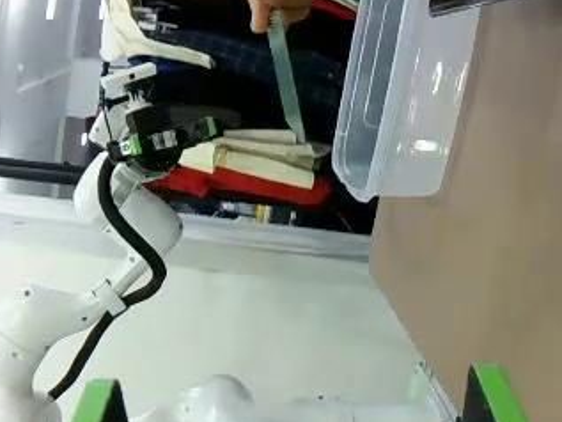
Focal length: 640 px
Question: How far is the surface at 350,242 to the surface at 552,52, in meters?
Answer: 1.908 m

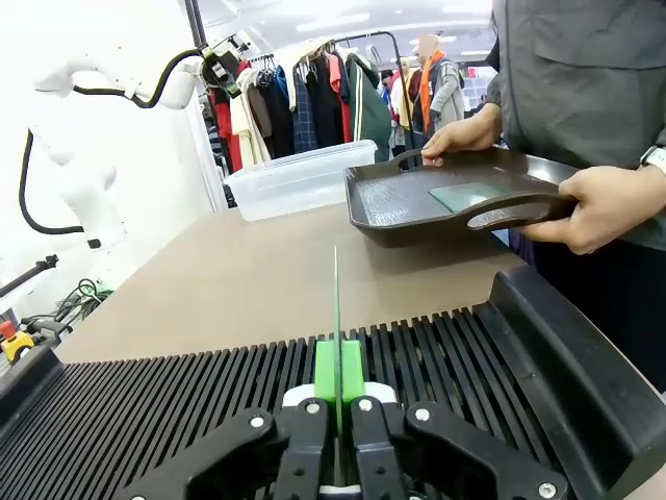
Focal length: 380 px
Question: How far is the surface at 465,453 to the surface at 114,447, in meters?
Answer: 0.216 m

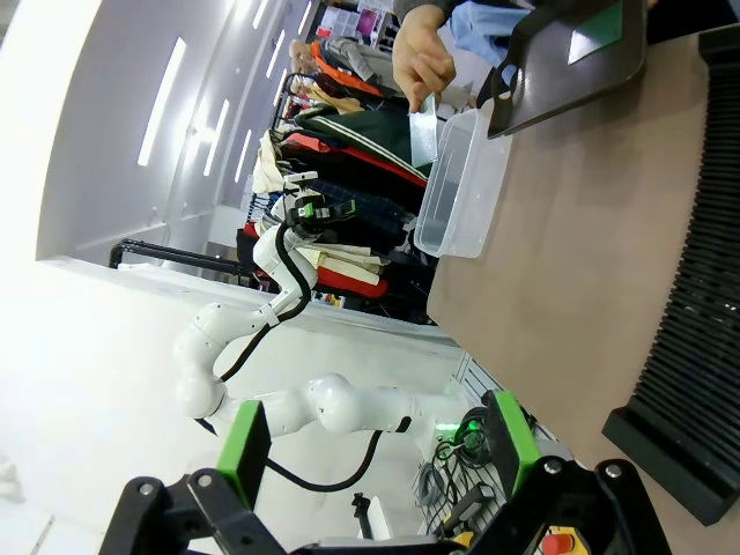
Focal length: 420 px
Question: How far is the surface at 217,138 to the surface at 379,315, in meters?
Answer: 4.075 m

